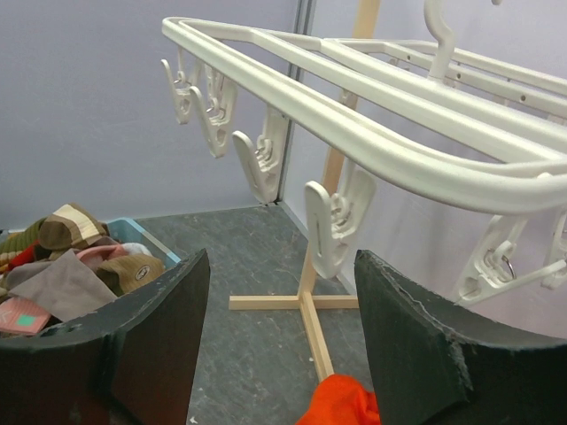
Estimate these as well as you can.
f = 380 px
Let me know the depth of the spot at <564, 53>. 42.5 cm
How far does the spot at <47, 77> lie from the point of view of this shot? 73.0 cm
Along the viewing direction, how far away is the spot at <191, 42>? 26.5 cm
